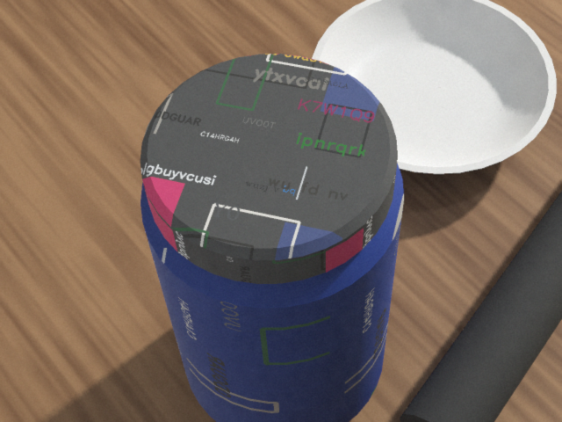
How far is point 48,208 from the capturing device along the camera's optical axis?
373 millimetres

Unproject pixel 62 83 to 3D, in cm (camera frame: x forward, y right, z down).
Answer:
(40.8, -9.3, -5.4)

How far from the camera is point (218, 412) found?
30.7cm

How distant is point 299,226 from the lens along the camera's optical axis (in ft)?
0.725

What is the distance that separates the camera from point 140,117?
0.397m

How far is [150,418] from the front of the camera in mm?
324

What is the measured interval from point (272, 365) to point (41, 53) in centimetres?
21.9

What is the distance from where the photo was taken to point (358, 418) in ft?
1.056

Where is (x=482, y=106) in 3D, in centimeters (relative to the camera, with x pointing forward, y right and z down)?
(38.8, 8.2, -4.2)

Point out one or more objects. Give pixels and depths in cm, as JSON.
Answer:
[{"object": "bowl", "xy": [447, 77], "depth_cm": 39.8}]

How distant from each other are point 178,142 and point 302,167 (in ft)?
0.103

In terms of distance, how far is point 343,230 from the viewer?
0.221 metres

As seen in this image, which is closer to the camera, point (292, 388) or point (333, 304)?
point (333, 304)

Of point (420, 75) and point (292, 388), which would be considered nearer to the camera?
point (292, 388)

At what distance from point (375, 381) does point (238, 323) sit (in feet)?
0.287

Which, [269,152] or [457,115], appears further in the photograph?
[457,115]

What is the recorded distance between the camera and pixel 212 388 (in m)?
0.290

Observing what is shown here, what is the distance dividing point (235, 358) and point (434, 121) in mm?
163
